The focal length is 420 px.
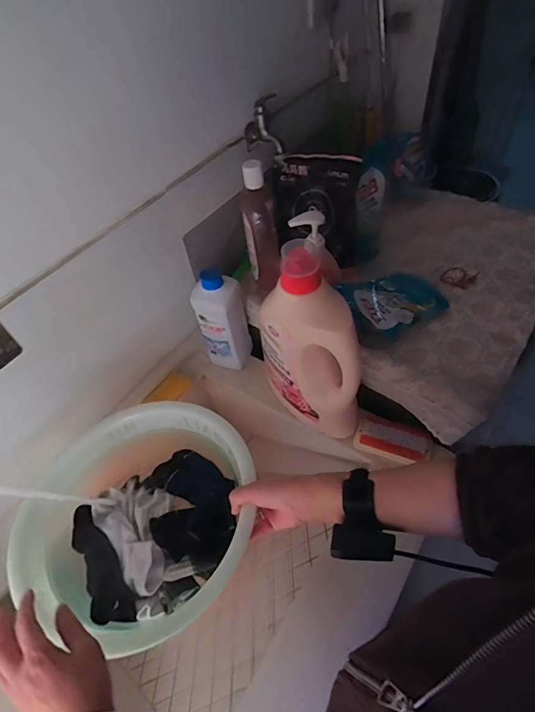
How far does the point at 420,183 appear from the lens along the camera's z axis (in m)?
1.001

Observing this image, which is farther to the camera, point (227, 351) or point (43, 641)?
point (227, 351)

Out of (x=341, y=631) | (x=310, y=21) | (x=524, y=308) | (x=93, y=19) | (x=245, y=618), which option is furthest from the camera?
(x=93, y=19)

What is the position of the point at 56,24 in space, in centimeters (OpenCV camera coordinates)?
(-47.5, -74.9, 97.2)

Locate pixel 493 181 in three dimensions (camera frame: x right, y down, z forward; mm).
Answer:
(1171, -901, 2129)

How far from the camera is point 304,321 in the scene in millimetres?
622

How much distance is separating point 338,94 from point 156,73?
44.1cm

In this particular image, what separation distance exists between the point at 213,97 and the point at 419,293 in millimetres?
696

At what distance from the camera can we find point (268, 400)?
33.21 inches

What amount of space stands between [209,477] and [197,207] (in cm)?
47.9

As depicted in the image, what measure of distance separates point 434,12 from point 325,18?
0.970 feet

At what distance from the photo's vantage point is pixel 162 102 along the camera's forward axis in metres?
1.057

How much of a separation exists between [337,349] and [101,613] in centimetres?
47.2

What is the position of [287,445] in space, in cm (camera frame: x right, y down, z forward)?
(4.5, 20.1, 92.5)

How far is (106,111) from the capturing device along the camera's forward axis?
1072 mm

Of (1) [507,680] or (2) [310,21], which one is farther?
(2) [310,21]

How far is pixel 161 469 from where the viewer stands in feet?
2.263

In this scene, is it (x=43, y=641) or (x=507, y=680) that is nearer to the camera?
(x=507, y=680)

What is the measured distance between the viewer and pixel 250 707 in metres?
0.548

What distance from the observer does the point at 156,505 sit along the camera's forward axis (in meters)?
0.653

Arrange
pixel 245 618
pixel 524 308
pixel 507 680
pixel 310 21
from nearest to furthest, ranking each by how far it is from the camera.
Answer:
pixel 507 680
pixel 245 618
pixel 524 308
pixel 310 21

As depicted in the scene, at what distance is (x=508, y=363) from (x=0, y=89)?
4.150 ft

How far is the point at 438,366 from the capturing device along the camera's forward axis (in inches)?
28.47
